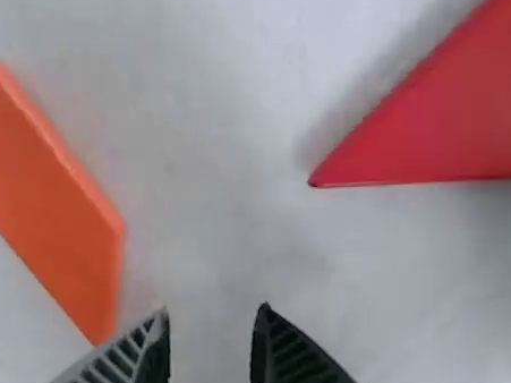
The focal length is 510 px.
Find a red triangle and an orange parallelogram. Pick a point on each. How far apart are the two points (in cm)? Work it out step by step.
Red triangle: pixel (471, 111), depth ≈ 11.8 cm
Orange parallelogram: pixel (47, 202), depth ≈ 12.6 cm
Difference in the image plane ≈ 10.2 cm
Depth difference = 12.6 − 11.8 = 0.8 cm
Total distance = √(difference in the image plane² + depth difference²) = √(10.2² + 0.8²) = 10.2 cm
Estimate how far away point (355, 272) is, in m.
0.134
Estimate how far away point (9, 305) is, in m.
0.142
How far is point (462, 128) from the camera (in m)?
0.119
